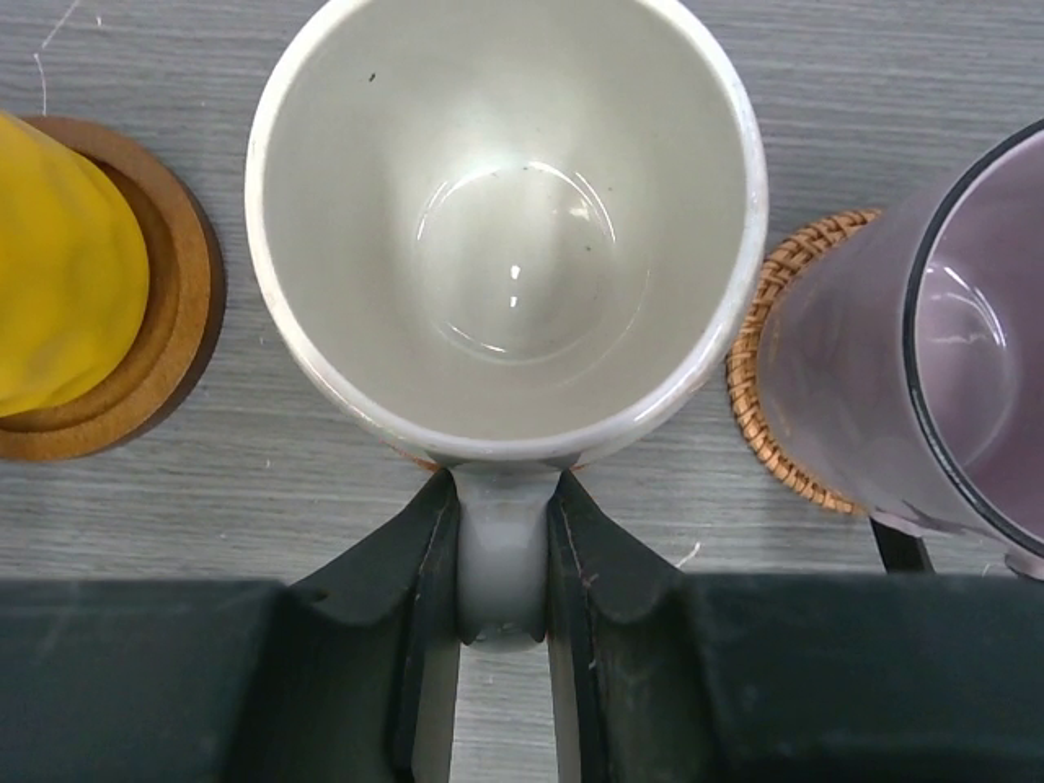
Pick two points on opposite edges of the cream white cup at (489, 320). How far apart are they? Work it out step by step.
Physical size ≈ 7.3 cm
Edges: (276, 320), (739, 320)
Apparent size = 739 - 276 = 463 px
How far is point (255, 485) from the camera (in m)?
0.207
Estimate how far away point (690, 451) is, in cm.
20.8
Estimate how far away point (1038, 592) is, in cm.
3.5
